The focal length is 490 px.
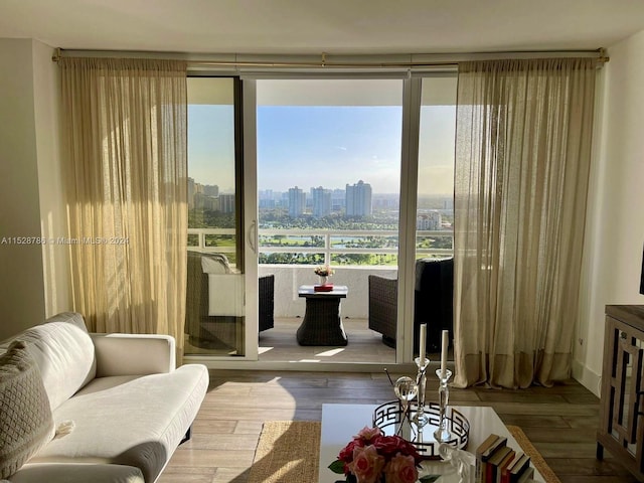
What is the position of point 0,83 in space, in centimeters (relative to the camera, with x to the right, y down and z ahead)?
(-222, -109, 336)

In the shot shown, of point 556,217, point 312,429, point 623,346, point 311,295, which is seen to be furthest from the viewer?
point 311,295

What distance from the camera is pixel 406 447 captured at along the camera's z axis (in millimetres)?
1539

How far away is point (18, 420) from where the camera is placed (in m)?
1.89

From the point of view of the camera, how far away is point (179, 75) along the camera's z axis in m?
3.66

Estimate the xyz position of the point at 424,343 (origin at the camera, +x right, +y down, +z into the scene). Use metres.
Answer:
(0.48, 0.48, 2.27)

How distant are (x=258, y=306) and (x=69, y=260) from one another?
4.96 feet

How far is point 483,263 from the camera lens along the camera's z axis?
3.71 meters

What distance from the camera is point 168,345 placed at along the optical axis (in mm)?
2969

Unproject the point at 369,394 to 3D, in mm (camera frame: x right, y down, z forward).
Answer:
(356, 1142, 3621)

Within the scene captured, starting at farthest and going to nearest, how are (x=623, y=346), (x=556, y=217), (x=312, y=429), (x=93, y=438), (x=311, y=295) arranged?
(x=311, y=295) → (x=556, y=217) → (x=312, y=429) → (x=623, y=346) → (x=93, y=438)

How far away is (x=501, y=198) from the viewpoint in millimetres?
3672

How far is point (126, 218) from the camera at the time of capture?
376 centimetres

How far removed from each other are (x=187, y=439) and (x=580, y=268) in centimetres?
306

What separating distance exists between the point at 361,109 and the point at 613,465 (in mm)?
4108

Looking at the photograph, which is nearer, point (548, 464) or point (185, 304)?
point (548, 464)

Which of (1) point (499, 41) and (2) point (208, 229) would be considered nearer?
(1) point (499, 41)

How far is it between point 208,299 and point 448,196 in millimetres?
2138

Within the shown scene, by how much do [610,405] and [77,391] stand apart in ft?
9.64

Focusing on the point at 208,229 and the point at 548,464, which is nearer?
the point at 548,464

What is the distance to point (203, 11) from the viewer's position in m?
2.80

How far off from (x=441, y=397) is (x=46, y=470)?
167 cm

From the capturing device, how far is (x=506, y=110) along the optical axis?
3.60 meters
